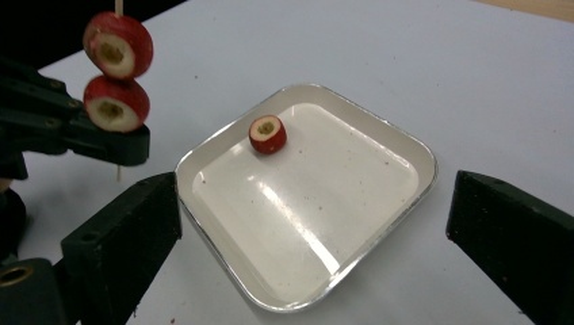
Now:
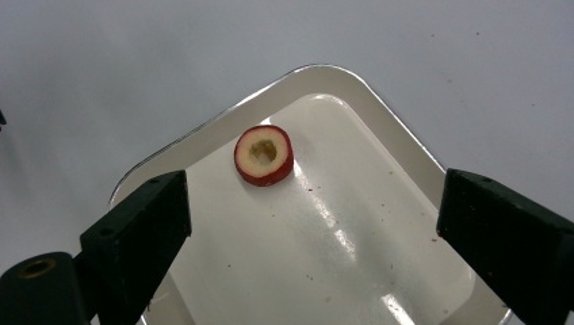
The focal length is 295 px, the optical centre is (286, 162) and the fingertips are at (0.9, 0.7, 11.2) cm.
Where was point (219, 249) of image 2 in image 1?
[244, 193]
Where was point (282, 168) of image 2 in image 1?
[278, 135]
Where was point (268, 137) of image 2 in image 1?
[268, 120]
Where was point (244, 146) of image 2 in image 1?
[254, 127]
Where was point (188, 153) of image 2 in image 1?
[218, 148]
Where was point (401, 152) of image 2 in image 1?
[353, 119]
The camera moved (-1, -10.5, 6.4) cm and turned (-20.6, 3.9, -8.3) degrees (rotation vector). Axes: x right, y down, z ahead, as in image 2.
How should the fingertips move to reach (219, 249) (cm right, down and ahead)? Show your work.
Match in image 1: (244, 193)
Lens distortion: small
With the camera's turn undone = (244, 193) rotated by (20.6, -3.9, 8.3) degrees = (225, 77)
Parallax in y = 77 − 249 = -172 px
Pixels from centre = 77 − 162 = -85 px
Depth = (focal length × move down − pixels from centre × move ahead) / parallax = (295 × (-10.5) − (-85) × 6.4) / (-172) = (-3097.5 − (-544)) / (-172) = -2553.5 / (-172) = 14.8 cm
Right of the camera = (x − centre x) × depth / focal length = (219 − 286) × 14.8 / 295 = -3.4 cm
Down from the camera = (y − centre y) × depth / focal length = (249 − 162) × 14.8 / 295 = 4.4 cm
From the fingertips = (right, down, depth) − fingertips = (-3.4, 4.4, 14.8) − (0.9, 0.7, 11.2) = (-4.3, 3.7, 3.6) cm
Would the fingertips close on that exact spot? no
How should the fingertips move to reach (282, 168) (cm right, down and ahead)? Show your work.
Match in image 1: (278, 135)
Lens distortion: small
With the camera's turn undone = (278, 135) rotated by (20.6, -3.9, 8.3) degrees = (269, 17)
Parallax in y = 17 − 168 = -151 px
Pixels from centre = 17 − 162 = -145 px
Depth = (focal length × move down − pixels from centre × move ahead) / parallax = (295 × (-10.5) − (-145) × 6.4) / (-151) = (-3097.5 − (-928)) / (-151) = -2169.5 / (-151) = 14.4 cm
Right of the camera = (x − centre x) × depth / focal length = (282 − 286) × 14.4 / 295 = -0.2 cm
Down from the camera = (y − centre y) × depth / focal length = (168 − 162) × 14.4 / 295 = 0.3 cm
From the fingertips = (right, down, depth) − fingertips = (-0.2, 0.3, 14.4) − (0.9, 0.7, 11.2) = (-1.1, -0.4, 3.2) cm
Would the fingertips close on that exact spot? no
